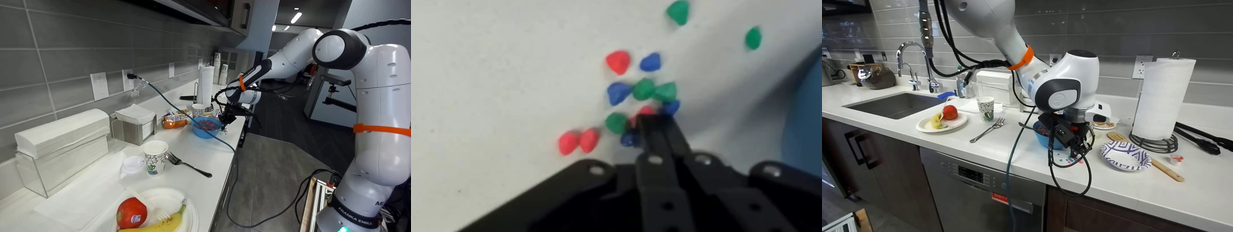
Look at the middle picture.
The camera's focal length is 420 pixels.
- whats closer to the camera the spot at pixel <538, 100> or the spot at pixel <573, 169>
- The spot at pixel <573, 169>
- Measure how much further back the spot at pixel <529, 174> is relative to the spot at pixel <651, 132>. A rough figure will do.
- Approximately 1 inch
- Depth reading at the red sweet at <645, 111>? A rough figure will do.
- Approximately 7 inches
